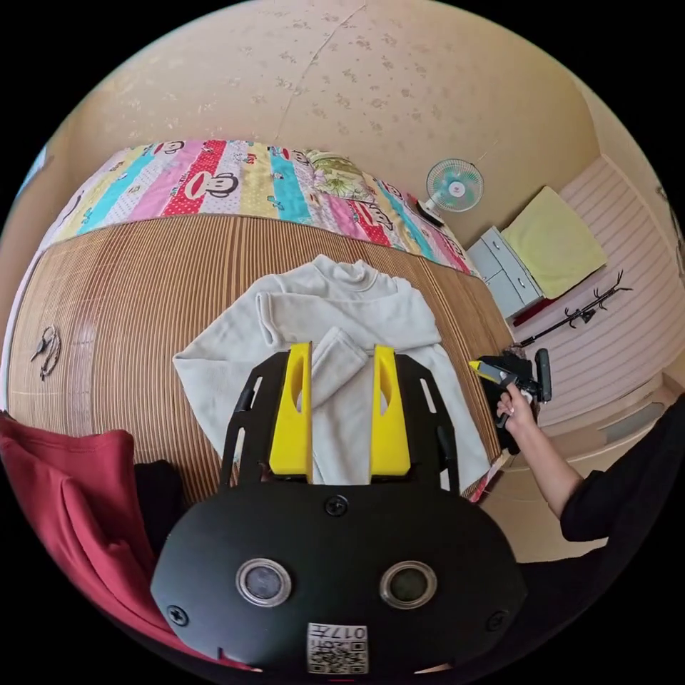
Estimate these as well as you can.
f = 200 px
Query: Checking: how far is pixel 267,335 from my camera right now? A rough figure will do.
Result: 33 centimetres
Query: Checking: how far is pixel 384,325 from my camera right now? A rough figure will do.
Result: 50 centimetres
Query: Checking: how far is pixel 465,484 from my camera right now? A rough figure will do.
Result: 40 centimetres
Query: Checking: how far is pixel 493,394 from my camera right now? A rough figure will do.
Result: 62 centimetres
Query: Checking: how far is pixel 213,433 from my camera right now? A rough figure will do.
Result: 24 centimetres
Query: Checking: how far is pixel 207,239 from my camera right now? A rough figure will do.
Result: 37 centimetres
